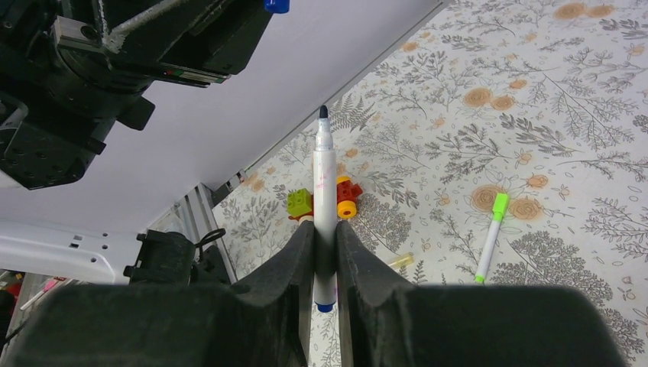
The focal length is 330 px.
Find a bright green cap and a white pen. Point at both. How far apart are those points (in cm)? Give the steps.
Bright green cap: at (500, 206), depth ≈ 37.0 cm
White pen: at (325, 168), depth ≈ 12.9 cm
Gap across the image ≈ 19.8 cm
Depth gap = 37.0 − 12.9 = 24.1 cm
Total distance = √(gap across the image² + depth gap²) = √(19.8² + 24.1²) = 31.2 cm
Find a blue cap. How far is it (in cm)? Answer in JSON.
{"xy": [327, 307], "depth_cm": 13.7}
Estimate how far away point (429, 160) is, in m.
0.470
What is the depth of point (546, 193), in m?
0.366
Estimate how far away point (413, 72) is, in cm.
60.4
